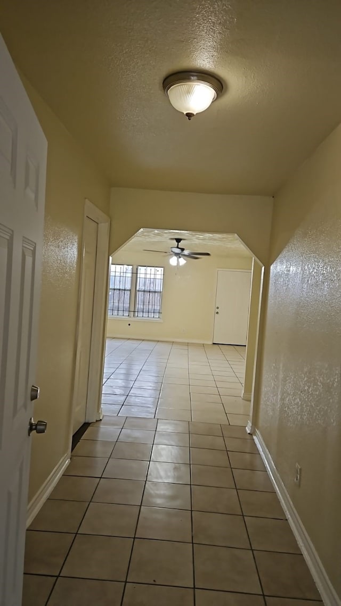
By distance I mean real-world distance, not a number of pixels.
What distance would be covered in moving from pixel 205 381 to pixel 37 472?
12.6 feet

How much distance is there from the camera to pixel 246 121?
219cm

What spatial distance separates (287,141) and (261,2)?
1211 millimetres

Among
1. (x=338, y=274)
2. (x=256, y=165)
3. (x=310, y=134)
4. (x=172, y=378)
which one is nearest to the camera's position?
(x=338, y=274)

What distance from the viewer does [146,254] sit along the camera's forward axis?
10.0m

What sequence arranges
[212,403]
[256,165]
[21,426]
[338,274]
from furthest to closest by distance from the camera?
1. [212,403]
2. [256,165]
3. [338,274]
4. [21,426]

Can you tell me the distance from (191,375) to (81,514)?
157 inches

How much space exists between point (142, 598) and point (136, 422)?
2.21 m

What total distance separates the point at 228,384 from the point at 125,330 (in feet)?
15.4

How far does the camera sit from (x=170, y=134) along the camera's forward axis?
8.08 feet

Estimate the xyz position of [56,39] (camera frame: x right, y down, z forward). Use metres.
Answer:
(-0.45, -1.04, 1.57)

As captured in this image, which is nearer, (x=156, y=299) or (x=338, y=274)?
(x=338, y=274)

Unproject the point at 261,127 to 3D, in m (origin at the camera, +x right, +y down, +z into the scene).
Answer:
(0.51, -0.99, 2.24)

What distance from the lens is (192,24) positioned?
55.9 inches

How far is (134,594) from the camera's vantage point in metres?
1.81

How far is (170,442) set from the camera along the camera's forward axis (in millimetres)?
3543

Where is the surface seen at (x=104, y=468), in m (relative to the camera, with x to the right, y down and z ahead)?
(-0.50, 1.25, 3.00)

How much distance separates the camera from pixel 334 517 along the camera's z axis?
5.87ft

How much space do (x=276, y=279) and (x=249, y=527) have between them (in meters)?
1.90

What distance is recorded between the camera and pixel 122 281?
1016 centimetres

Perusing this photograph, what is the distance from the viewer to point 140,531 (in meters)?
2.27

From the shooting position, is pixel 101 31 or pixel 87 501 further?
pixel 87 501
